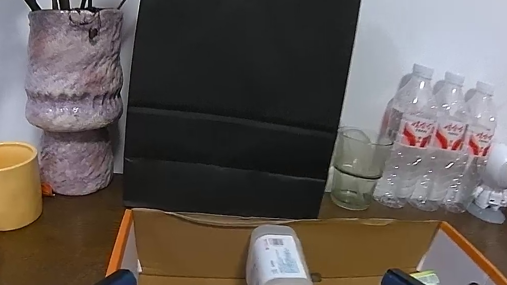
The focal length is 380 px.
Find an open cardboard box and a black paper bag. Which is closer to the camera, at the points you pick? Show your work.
Open cardboard box: pixel (193, 248), depth ≈ 34.5 cm
Black paper bag: pixel (241, 81), depth ≈ 42.8 cm
Comparison: 34.5 < 42.8
Closer: open cardboard box
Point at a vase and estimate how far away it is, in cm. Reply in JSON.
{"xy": [74, 101], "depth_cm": 40.7}
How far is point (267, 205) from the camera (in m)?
0.482
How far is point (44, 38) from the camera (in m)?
0.369
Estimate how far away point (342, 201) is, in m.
0.560
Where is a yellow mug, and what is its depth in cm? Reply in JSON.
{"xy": [0, 186], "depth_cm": 34.3}
